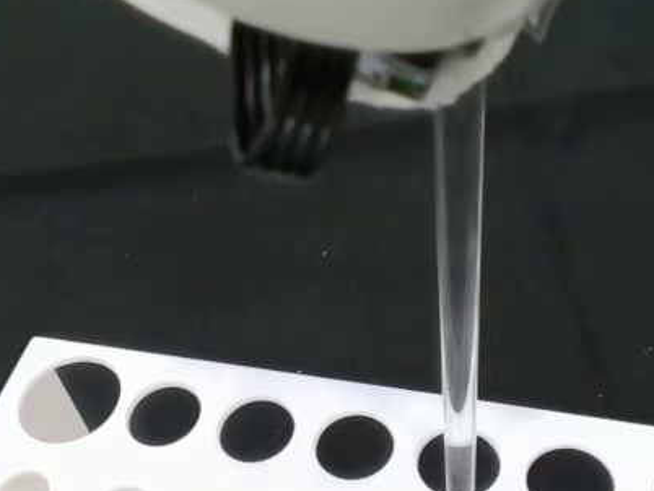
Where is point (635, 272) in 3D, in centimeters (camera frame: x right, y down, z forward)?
(12.8, 1.1, 41.9)

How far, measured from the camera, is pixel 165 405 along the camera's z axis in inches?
11.59

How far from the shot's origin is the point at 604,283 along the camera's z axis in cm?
41.7

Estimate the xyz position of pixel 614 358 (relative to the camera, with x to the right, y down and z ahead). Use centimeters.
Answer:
(11.2, 4.4, 39.1)

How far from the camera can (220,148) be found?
1.651 feet

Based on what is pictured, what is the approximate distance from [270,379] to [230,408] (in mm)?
15

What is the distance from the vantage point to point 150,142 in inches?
20.22

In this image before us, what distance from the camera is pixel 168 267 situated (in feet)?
1.480

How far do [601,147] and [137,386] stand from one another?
10.70 inches

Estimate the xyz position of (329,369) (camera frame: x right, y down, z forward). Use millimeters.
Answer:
(1, 51, 403)

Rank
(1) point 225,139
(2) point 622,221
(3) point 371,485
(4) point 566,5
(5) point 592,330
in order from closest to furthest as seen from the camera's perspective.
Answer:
(3) point 371,485
(5) point 592,330
(2) point 622,221
(1) point 225,139
(4) point 566,5

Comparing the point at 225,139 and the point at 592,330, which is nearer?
the point at 592,330

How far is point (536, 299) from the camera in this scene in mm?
415

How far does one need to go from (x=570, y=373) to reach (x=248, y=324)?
0.439 ft

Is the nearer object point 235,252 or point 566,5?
point 235,252

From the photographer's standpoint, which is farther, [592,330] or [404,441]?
[592,330]

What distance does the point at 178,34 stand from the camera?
1.892ft

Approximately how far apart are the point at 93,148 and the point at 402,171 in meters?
0.162

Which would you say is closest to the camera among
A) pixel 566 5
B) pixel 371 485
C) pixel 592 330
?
pixel 371 485

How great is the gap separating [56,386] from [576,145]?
278mm

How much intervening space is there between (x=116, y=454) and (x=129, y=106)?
29.4 cm

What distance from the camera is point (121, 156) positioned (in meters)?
0.508

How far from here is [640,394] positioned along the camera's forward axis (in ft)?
1.243
